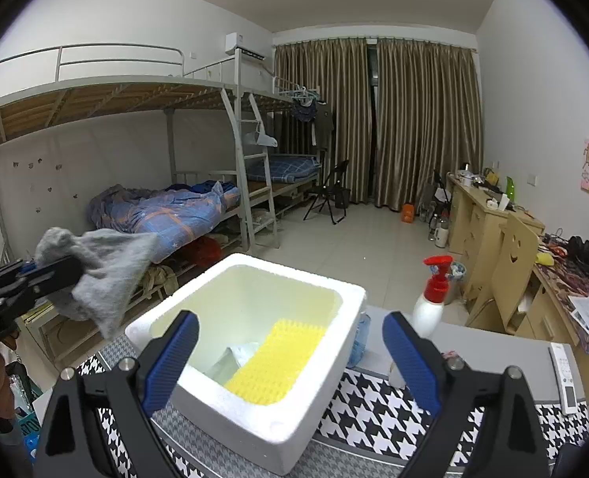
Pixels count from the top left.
### camera distance: point column 224, row 419 less than point column 404, row 110? True or false?
true

### Find the depth of point column 366, row 108.
3.12 metres

### By how much does the camera's distance to point column 324, row 187 exceed its distance to point column 475, row 294?
1.73 metres

### what is distance between point column 224, row 419 and point column 324, row 187
3.11 metres

### camera to point column 455, row 122 distance pls
2.59 metres

### i need the depth for point column 373, row 53
2.76 metres

### How far would I have to move to get from point column 455, row 122 to point column 475, row 294 in a straight line?
2.58 metres

